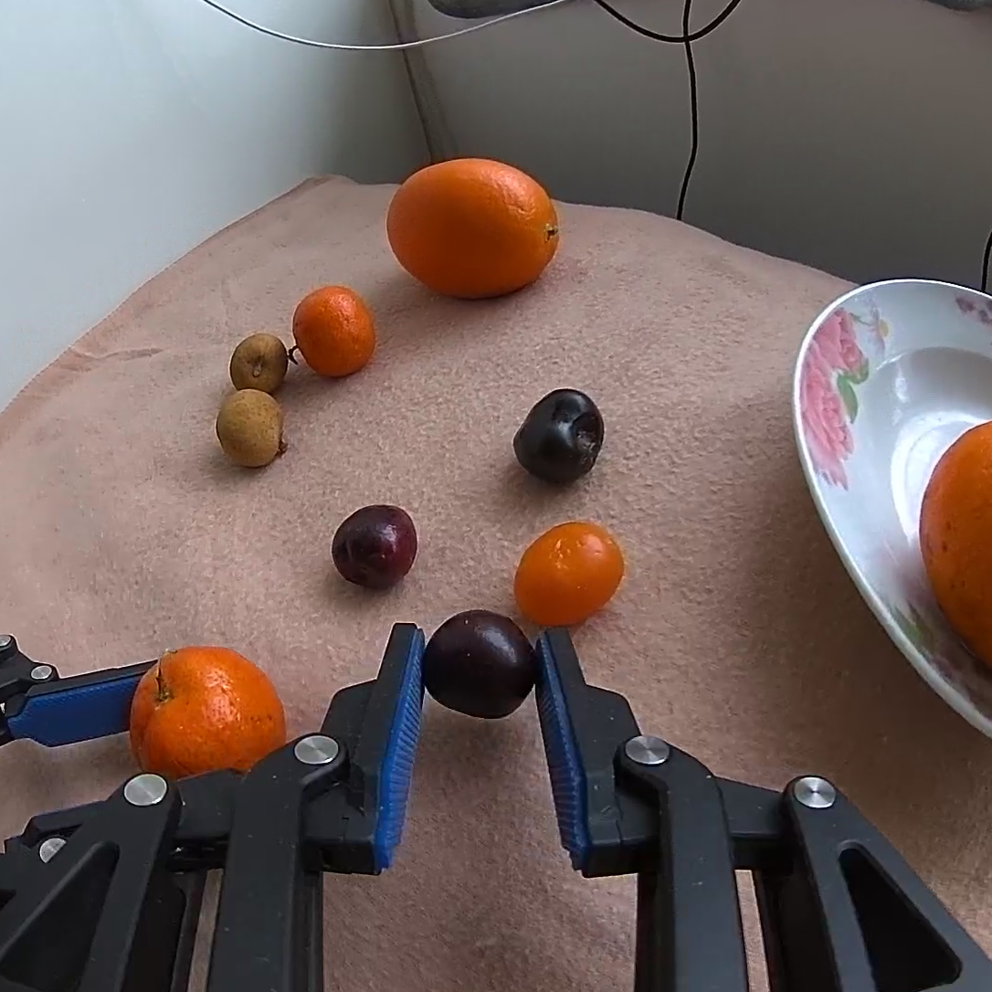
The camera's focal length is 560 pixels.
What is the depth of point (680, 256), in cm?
23.1
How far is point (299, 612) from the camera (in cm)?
15.8
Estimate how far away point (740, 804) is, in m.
0.07
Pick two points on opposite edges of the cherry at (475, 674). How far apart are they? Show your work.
Physical span ≈ 2.4 cm
Edges: (458, 713), (503, 615)
Apparent span = √((503 - 458)² + (713 - 615)²) = 108 px
